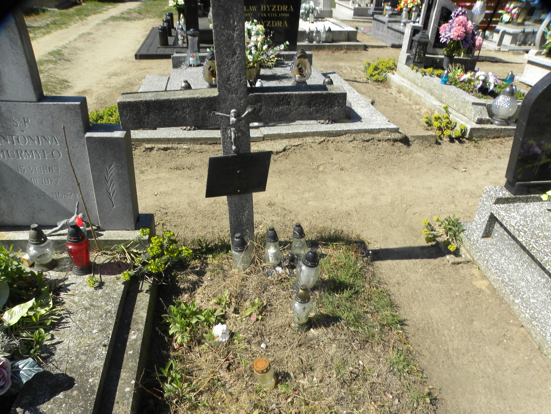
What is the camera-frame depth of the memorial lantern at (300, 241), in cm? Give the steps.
Edges: (300, 223), (297, 259)
Actual span parallel to the image plane ≈ 20.3 cm
Span in pixels = √((300 − 297)² + (259 − 223)²) = 36 px
Focal length ≈ 410 px
Distance from the camera = focal length × actual span / span in pixels = 410 × 20.3 / 36 = 231.2 cm
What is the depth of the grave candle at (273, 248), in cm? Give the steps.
Edges: (272, 226), (272, 265)
Actual span parallel to the image plane ≈ 20.5 cm
Span in pixels = 265 − 226 = 39 px
Distance from the camera = focal length × actual span / span in pixels = 410 × 20.5 / 39 = 215.5 cm
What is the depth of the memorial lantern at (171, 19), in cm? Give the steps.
Edges: (170, 11), (171, 28)
Actual span parallel to the image plane ≈ 33.1 cm
Span in pixels = √((171 − 170)² + (28 − 11)²) = 17 px
Distance from the camera = focal length × actual span / span in pixels = 410 × 33.1 / 17 = 798.3 cm
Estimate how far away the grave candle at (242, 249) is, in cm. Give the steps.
Edges: (237, 233), (245, 269)
Actual span parallel to the image plane ≈ 20.8 cm
Span in pixels = √((245 − 237)² + (269 − 233)²) = 37 px
Distance from the camera = focal length × actual span / span in pixels = 410 × 20.8 / 37 = 230.5 cm
